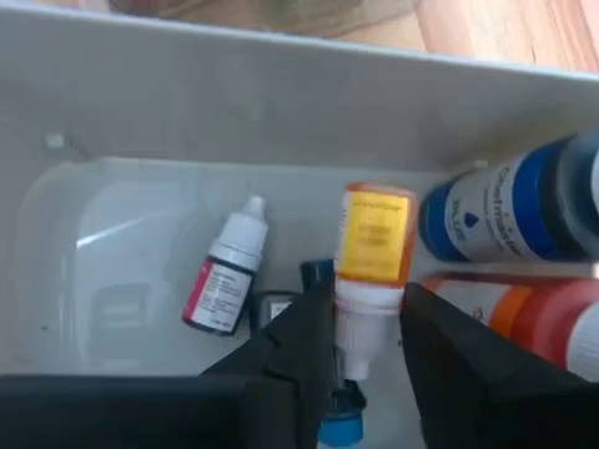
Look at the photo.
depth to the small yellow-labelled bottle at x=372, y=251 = 9 centimeters
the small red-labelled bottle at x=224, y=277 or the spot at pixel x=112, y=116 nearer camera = the spot at pixel x=112, y=116
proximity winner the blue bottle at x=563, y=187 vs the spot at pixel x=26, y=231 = the blue bottle at x=563, y=187
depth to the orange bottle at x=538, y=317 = 9 centimeters
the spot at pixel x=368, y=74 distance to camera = 9 centimeters
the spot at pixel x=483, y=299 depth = 11 centimeters
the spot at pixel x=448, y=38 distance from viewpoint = 18 centimeters
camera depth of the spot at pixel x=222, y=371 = 6 centimeters
